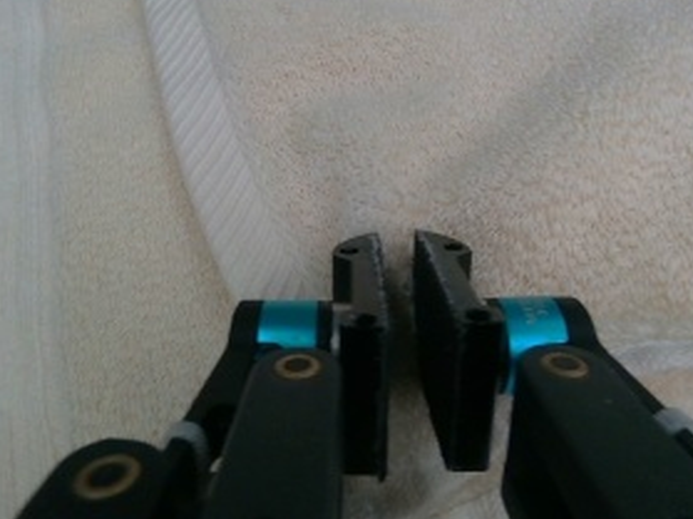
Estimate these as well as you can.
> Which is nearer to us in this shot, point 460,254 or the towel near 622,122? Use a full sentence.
Of point 460,254 and the towel near 622,122, nearest the camera position is point 460,254.
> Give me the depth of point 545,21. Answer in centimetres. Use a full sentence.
Seen from the camera, point 545,21 lies at a depth of 19.3 cm.
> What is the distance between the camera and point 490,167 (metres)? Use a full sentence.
The range from the camera to point 490,167 is 0.168 m.
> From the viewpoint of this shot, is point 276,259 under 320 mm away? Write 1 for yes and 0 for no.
1
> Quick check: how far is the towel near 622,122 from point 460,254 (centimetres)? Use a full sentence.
The direct distance between the towel near 622,122 and point 460,254 works out to 10.0 cm.
